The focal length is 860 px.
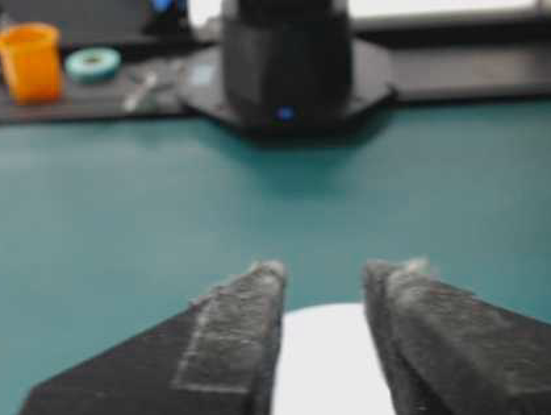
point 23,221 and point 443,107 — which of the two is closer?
point 23,221

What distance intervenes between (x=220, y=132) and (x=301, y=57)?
10.0 centimetres

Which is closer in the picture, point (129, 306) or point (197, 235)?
point (129, 306)

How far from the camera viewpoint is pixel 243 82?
2.453 feet

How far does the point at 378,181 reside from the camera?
684 millimetres

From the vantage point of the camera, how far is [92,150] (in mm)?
739

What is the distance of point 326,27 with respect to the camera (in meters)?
0.71

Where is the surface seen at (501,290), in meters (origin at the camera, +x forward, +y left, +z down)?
(0.567, -0.150, 0.055)

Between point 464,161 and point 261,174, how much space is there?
6.56 inches

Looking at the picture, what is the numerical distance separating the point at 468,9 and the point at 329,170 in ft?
1.17

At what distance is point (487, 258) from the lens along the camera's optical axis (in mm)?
596

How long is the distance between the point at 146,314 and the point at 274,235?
11.9 cm

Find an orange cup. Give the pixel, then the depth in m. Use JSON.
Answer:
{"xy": [29, 62], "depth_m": 0.791}

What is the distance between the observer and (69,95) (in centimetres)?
82.5

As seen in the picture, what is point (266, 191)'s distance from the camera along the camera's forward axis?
26.63 inches

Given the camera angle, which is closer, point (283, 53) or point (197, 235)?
point (197, 235)

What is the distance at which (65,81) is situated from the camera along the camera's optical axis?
2.799 feet

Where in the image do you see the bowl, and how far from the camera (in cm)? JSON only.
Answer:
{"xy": [328, 377], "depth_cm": 46.5}

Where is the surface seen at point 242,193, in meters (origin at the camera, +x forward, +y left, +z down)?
(0.676, 0.026, -0.011)

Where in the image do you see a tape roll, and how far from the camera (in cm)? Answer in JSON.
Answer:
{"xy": [92, 63], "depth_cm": 86.4}
